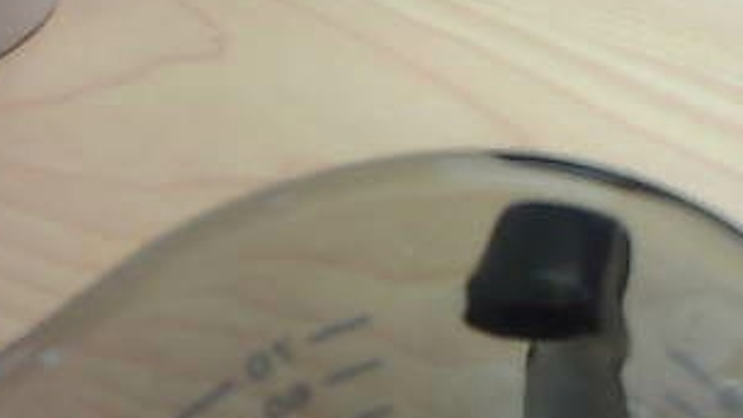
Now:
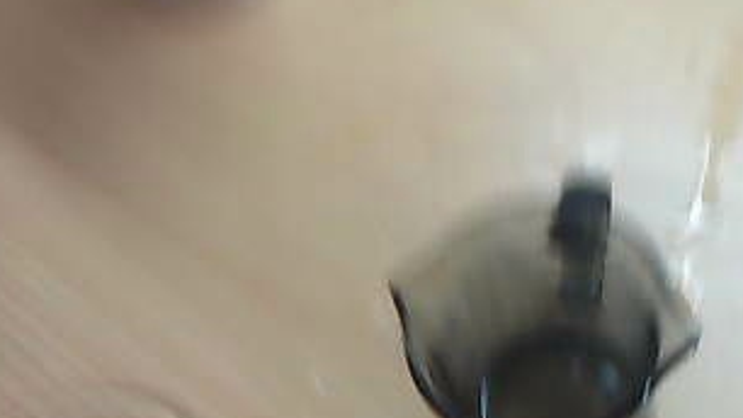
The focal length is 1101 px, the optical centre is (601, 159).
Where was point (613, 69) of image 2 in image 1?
[602, 134]
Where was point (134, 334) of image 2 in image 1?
out of view
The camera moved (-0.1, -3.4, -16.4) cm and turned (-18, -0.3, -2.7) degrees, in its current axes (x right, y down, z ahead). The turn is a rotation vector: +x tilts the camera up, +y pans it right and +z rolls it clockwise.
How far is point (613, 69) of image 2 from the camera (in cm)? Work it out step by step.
Match in image 1: (602, 134)
Lens distortion: small
Corrected for the turn = (602, 134) rotated by (18, 0.3, 2.7) degrees = (618, -226)
Shift in y = -226 − 69 = -295 px
Pixels from centre = -226 − 159 = -385 px
Depth = (focal length × move down − pixels from centre × move ahead) ÷ shift = (1101 × (-3.4) − (-385) × (-16.4)) ÷ (-295) = (-3743.4 − 6314) ÷ (-295) = -10057.4 ÷ (-295) = 34.1 cm
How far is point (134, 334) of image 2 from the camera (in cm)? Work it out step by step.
Match in image 1: out of view, so can't triangulate
Estimated depth ≈ 30.1 cm
